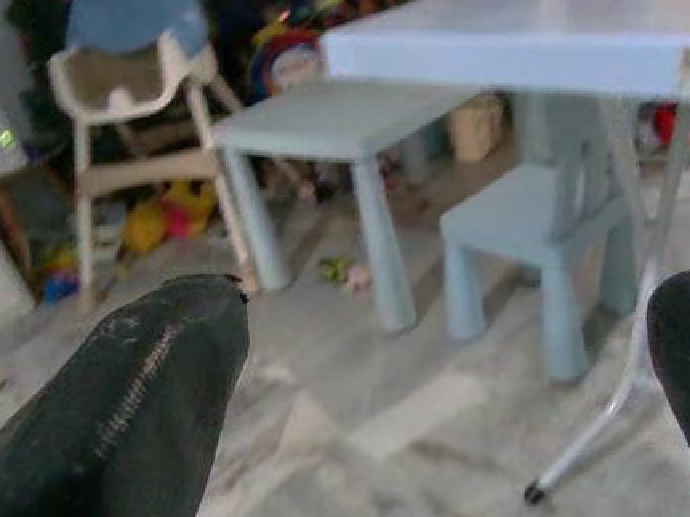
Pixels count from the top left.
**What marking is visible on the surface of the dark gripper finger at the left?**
Pale, scuffed streaks

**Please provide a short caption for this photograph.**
Child-sized furniture and scattered toys indoors

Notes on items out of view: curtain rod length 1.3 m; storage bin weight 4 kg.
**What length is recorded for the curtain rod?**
The recorded length of the curtain rod is 1.3 m.

**quick q: the surface at (365,212) farther from cam than the surface at (570,146)? Return a boolean.**
true

**Determine whether the little blue stool at (527,242) is located at a distance greater than 2600 millimetres from the camera. Return a boolean.**
false

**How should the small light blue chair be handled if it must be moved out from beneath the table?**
Grasp it firmly by the backrest and draw it out slowly, keeping it clear of the table's metal legs.

